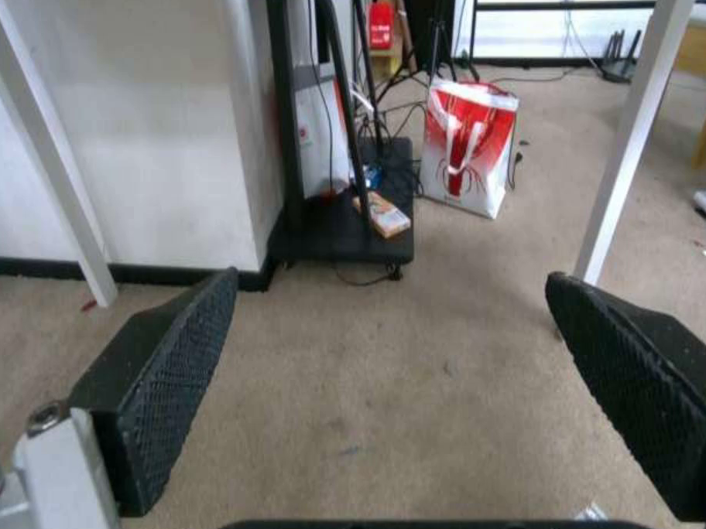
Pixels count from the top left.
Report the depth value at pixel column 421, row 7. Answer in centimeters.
Around 245.9 cm.
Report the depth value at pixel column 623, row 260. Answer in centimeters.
It's about 109.9 cm away.
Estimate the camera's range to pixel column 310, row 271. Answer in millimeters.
Around 1104 mm.
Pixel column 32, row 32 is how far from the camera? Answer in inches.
Estimated at 31.9 in.
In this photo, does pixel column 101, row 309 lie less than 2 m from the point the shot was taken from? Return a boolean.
true
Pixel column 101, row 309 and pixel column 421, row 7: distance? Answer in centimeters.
Roughly 229.0 cm in a straight line.
